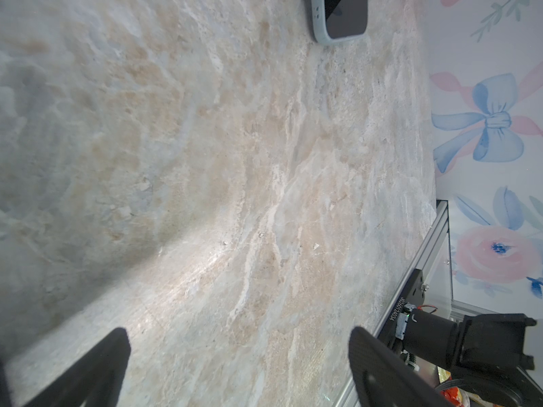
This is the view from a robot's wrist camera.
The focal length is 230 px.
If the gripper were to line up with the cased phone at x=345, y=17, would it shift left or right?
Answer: right
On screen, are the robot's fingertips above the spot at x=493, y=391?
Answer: yes
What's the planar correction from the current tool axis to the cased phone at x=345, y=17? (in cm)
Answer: right by 10.1 cm; up by 14.0 cm
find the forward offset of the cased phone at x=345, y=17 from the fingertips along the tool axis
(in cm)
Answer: around 19.4 cm
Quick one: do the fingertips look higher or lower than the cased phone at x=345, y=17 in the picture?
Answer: lower
